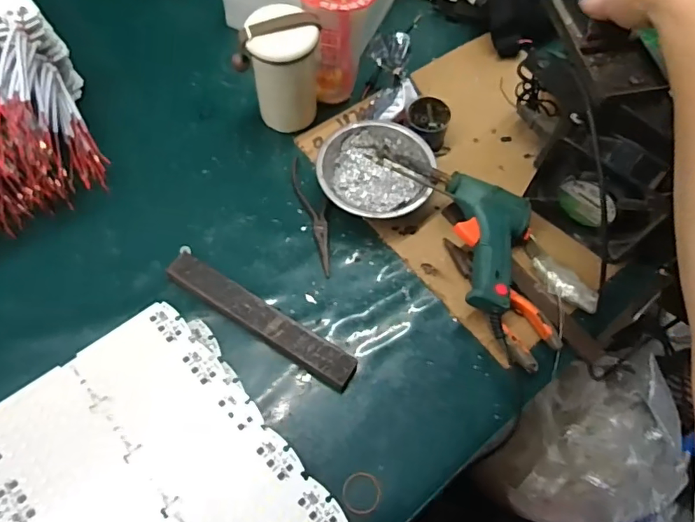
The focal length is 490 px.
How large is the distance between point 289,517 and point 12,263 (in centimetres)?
37.1

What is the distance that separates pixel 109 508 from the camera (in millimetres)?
351

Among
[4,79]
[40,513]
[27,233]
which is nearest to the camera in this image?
[40,513]

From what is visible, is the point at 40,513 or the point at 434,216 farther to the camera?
the point at 434,216

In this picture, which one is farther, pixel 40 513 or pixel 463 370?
pixel 463 370

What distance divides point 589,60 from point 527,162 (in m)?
0.138

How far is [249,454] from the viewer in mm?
385

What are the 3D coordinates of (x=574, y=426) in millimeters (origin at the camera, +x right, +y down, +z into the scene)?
(310, 227, 669)

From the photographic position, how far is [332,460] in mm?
423

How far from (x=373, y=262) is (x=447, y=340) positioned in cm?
11.2

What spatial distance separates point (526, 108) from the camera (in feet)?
1.903

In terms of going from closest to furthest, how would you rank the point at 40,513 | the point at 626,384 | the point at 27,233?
the point at 40,513 < the point at 27,233 < the point at 626,384

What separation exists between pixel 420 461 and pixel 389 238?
0.229 meters

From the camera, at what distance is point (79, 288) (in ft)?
1.592

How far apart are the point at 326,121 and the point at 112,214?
272 millimetres

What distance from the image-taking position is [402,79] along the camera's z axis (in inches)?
22.60

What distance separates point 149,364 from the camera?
1.356 ft

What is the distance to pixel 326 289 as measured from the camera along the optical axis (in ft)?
1.658

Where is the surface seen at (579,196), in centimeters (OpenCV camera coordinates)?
(23.3, -6.5, 49.1)

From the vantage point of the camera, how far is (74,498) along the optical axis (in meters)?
0.351

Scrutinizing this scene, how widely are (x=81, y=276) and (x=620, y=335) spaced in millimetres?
650

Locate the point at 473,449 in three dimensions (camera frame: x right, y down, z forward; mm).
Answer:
(113, 170, 441)

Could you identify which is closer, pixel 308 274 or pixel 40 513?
pixel 40 513
